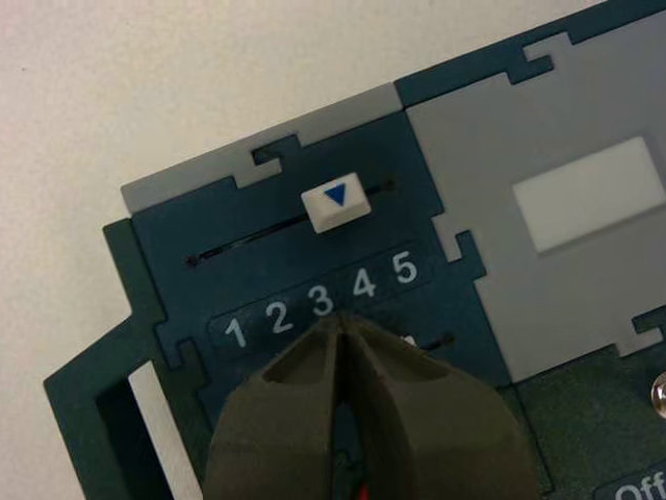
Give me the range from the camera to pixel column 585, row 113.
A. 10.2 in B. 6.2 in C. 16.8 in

B. 6.2 in

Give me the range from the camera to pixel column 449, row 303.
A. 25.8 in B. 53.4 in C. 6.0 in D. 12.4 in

C. 6.0 in

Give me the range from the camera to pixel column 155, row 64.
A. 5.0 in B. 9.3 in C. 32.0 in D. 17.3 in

B. 9.3 in

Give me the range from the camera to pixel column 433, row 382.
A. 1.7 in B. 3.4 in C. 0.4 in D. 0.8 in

B. 3.4 in

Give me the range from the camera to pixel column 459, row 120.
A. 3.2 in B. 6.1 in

B. 6.1 in

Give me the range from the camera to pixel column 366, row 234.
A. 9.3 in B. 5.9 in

B. 5.9 in

